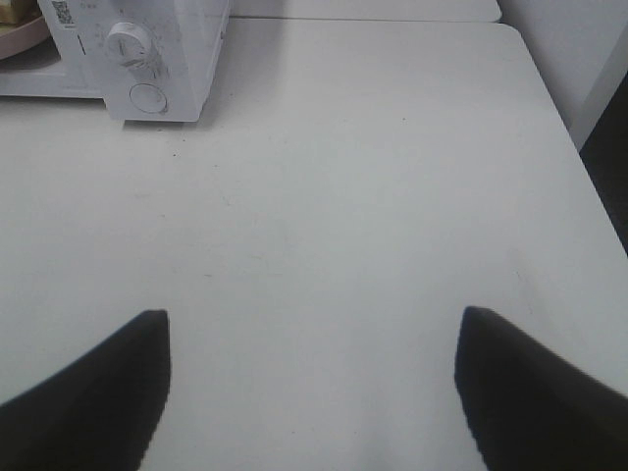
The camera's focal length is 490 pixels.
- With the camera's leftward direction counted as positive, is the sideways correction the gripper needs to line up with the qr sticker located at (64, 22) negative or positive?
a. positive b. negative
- a
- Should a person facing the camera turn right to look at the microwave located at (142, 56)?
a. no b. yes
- b
